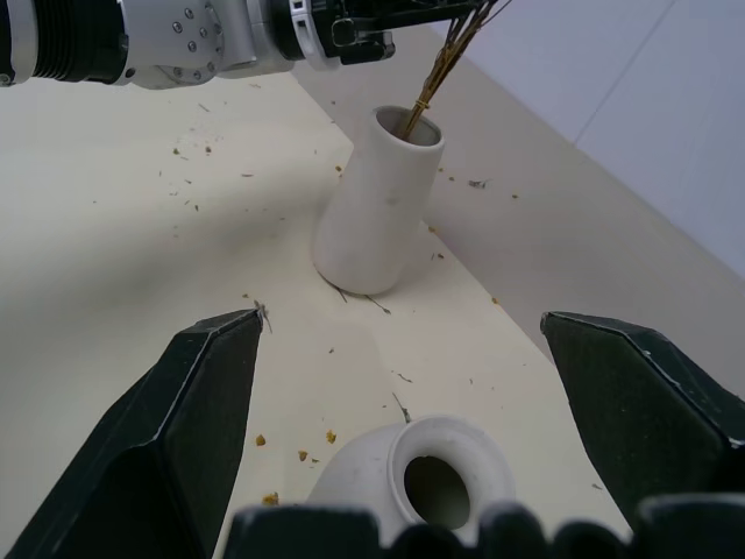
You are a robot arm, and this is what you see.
From where the picture was taken, the vase located at 366,232 is about 33.9 cm away.
The width across the vase located at 366,232 works out to 6.4 cm.
